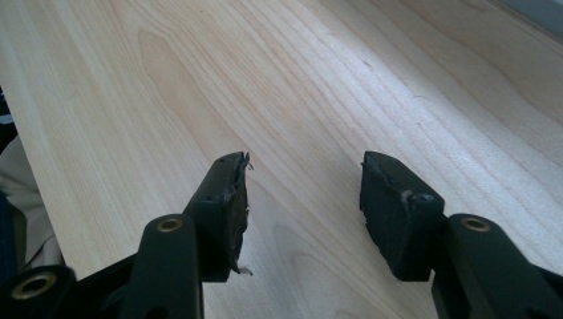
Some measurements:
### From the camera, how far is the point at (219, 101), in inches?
approximately 6.3 inches

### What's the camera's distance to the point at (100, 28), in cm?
approximately 20.8 centimeters

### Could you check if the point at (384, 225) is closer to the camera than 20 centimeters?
yep

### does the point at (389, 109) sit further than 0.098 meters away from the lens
yep

